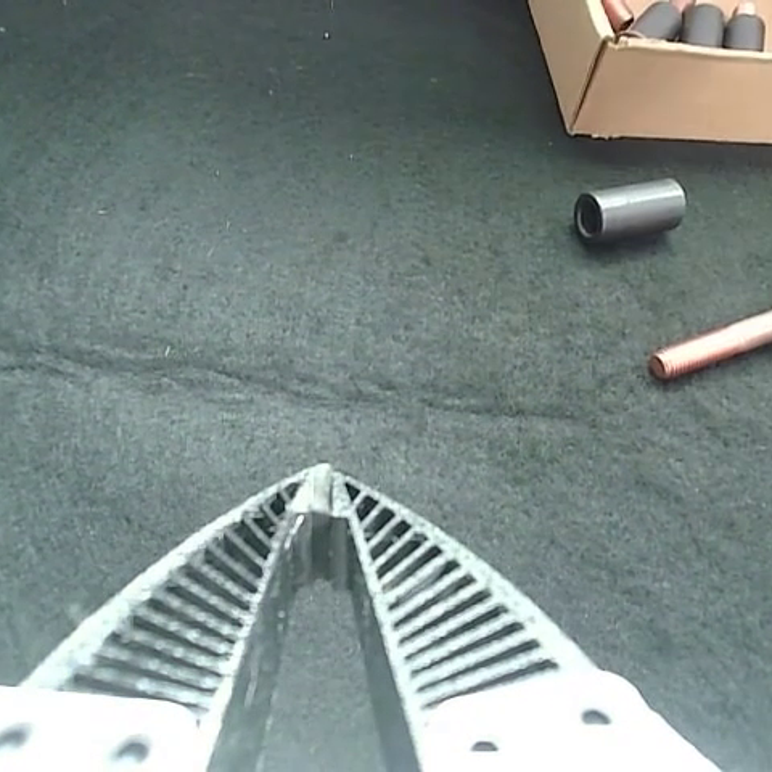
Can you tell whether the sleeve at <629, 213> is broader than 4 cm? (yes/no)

No.

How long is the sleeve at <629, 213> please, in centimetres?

Somewhere around 3.6 cm.

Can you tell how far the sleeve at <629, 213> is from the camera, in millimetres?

I'd estimate 235 mm.

